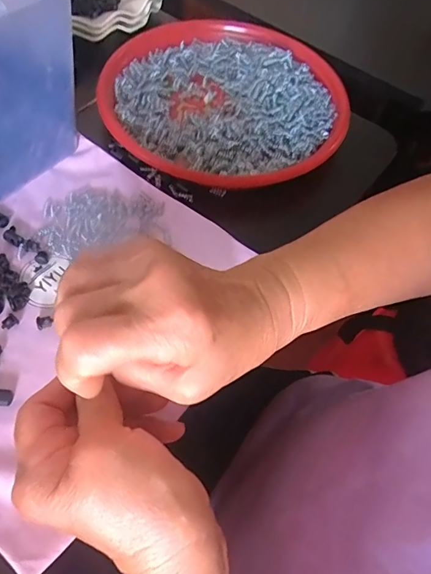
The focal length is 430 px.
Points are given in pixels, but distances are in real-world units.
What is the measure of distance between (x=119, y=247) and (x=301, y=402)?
29.1 cm

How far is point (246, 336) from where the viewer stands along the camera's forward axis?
21.3 cm

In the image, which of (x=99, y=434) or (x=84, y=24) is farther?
(x=84, y=24)

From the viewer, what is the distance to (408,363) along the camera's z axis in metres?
0.714

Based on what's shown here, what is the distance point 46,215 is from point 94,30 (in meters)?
0.228

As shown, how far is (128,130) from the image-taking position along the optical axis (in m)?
0.407

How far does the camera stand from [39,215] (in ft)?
1.182

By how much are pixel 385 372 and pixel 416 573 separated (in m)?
0.461

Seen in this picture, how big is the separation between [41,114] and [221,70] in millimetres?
217

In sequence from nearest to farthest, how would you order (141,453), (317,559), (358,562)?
1. (141,453)
2. (358,562)
3. (317,559)

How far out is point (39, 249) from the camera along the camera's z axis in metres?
0.340

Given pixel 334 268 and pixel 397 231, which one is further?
pixel 397 231

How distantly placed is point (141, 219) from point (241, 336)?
0.190 metres

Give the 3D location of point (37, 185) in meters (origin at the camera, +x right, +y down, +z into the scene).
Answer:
(-0.155, -0.088, 0.376)

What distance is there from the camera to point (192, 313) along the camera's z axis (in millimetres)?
183

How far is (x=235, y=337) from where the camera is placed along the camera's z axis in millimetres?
207

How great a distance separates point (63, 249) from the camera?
1.127 ft

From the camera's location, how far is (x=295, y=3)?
0.832 m

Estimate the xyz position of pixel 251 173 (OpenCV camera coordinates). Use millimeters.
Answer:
(31, -100, 385)

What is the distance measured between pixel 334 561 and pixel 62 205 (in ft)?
1.049

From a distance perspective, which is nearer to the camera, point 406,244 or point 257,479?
point 406,244

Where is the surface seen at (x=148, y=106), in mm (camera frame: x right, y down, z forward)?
(-67, -179, 435)

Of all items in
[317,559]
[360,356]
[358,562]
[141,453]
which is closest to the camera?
[141,453]
